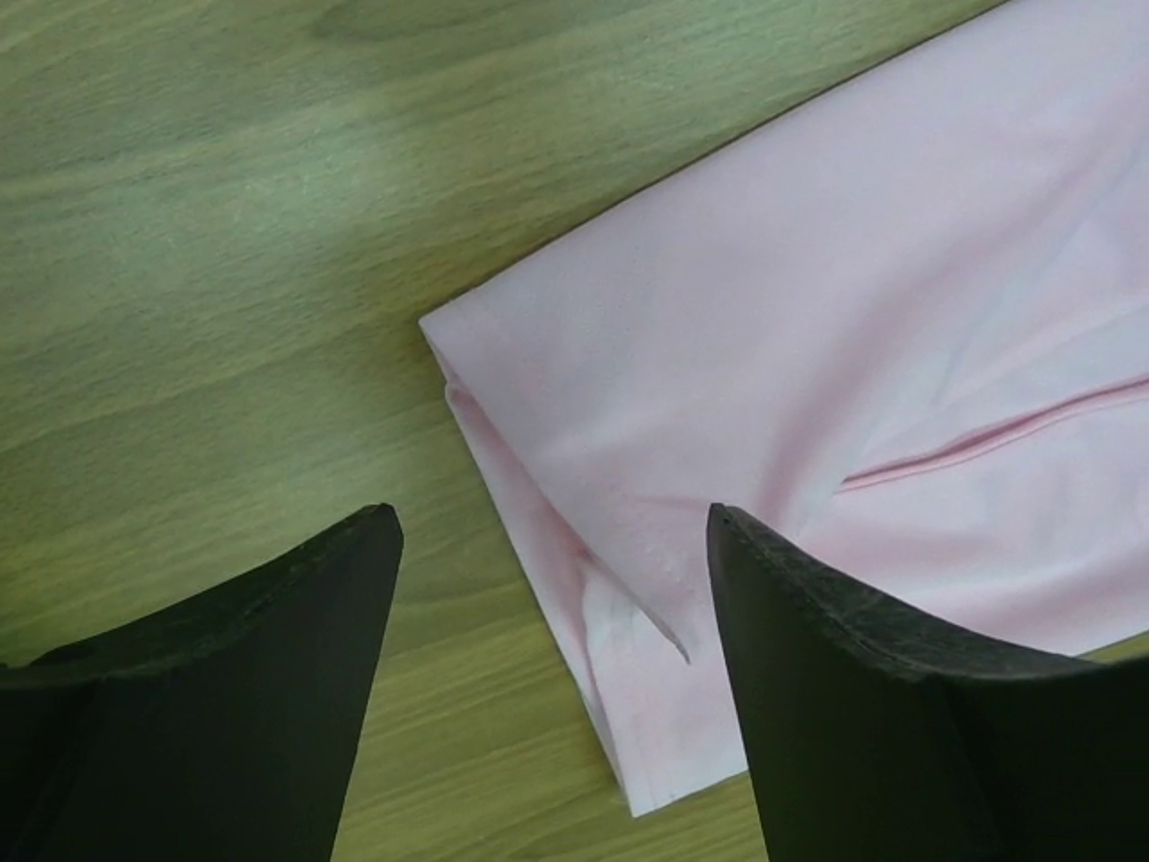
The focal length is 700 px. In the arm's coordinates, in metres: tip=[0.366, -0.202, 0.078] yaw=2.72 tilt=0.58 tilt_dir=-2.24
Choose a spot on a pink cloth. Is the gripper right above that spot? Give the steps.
Pink cloth: pixel (864, 331)
Going straight down, the gripper lands at: (531, 447)
Offset right in the image ≈ 0.100 m
Offset up in the image ≈ 0.026 m
Image right, in the arm's axes = (cos(yaw), sin(yaw)) = (cos(2.72), sin(2.72)) = (-0.912, 0.409)
Image up, in the arm's axes = (-sin(yaw), cos(yaw)) = (-0.409, -0.912)
Move = offset right × image right + offset up × image up = 0.100 × (-0.912, 0.409) + 0.026 × (-0.409, -0.912) = (-0.102, 0.017) m
Goal = tip + move = (0.366, -0.202) + (-0.102, 0.017) = (0.264, -0.185) m
Distance to move = √((-0.102)² + 0.017²) = 0.103 m
Lined up (within 0.02 m)? 0.103 ≥ 0.02, so no
